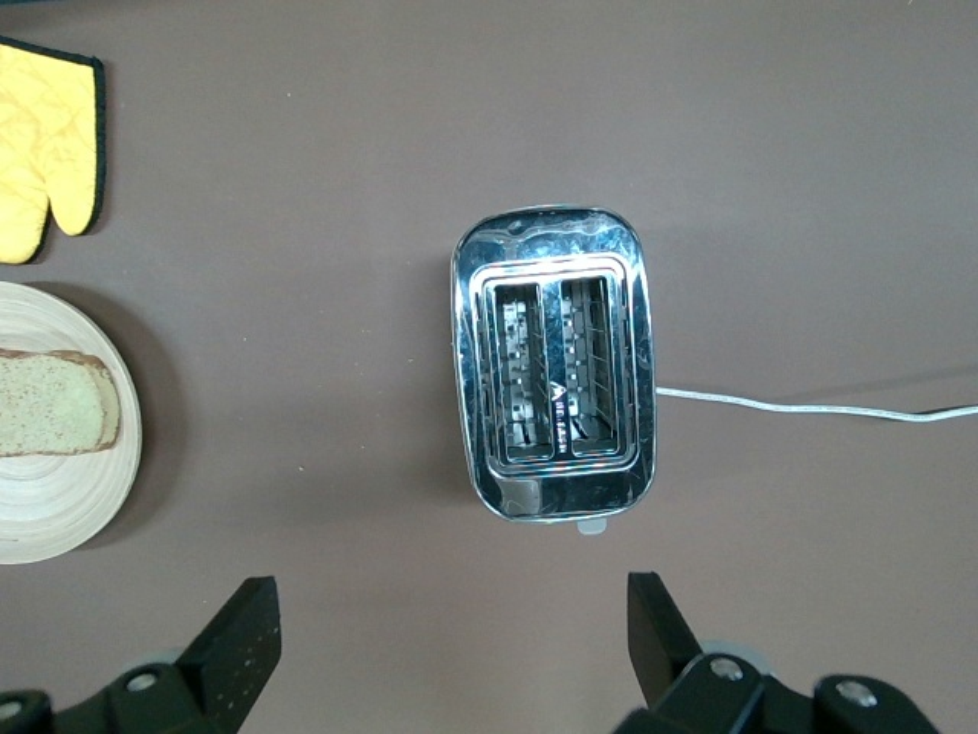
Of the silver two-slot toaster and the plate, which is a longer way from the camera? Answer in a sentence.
The plate is deeper.
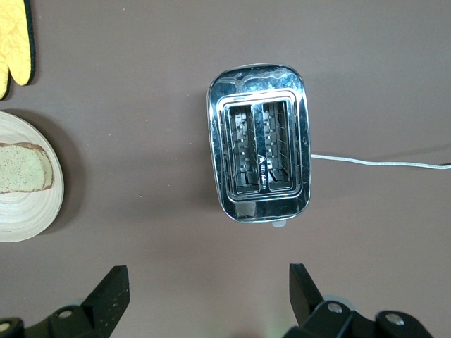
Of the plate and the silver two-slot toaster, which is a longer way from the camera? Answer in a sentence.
The plate is deeper.
